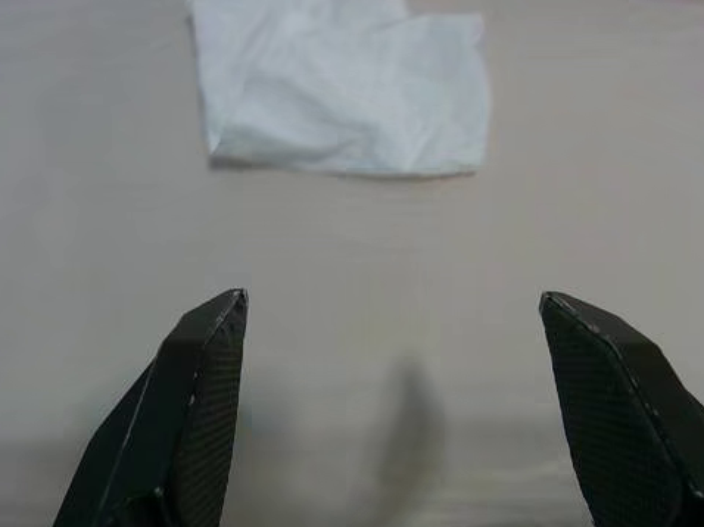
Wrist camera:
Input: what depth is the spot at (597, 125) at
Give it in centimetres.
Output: 22.2 centimetres.
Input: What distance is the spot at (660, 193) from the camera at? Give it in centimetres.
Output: Looks like 20.8 centimetres.
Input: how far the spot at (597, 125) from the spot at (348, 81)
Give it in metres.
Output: They're about 0.096 metres apart.
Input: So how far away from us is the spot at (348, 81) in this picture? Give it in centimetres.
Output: I'd say 23.1 centimetres.
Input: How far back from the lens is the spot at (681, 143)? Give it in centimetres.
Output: The camera is 21.6 centimetres from the spot at (681, 143).
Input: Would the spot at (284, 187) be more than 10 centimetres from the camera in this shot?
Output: Yes.
